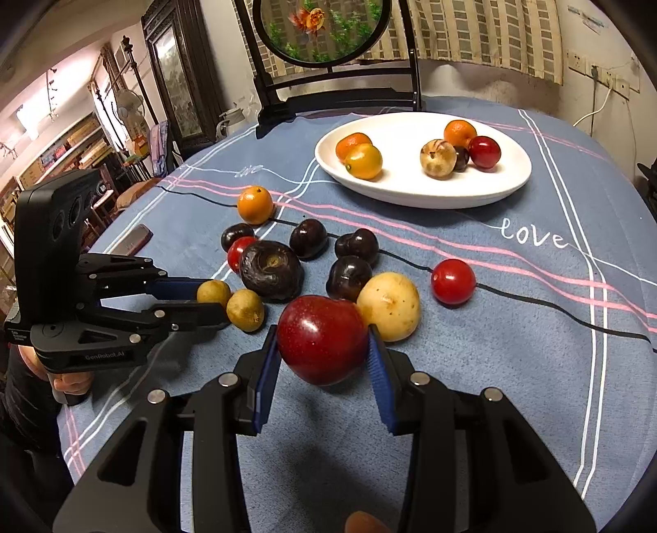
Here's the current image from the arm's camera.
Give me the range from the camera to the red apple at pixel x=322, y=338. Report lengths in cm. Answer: Roughly 9.5 cm from the viewpoint.
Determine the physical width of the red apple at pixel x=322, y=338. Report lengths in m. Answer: About 0.039 m, judging by the image.
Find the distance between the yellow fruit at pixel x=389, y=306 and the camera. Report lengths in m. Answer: 0.121 m from the camera.
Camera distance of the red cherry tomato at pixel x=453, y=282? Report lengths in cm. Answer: It's roughly 13.5 cm from the lens.
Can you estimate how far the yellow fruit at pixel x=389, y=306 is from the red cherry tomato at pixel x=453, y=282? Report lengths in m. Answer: Best guess: 0.047 m.
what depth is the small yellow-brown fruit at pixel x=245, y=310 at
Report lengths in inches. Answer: The camera is 6.2 in from the small yellow-brown fruit at pixel x=245, y=310.
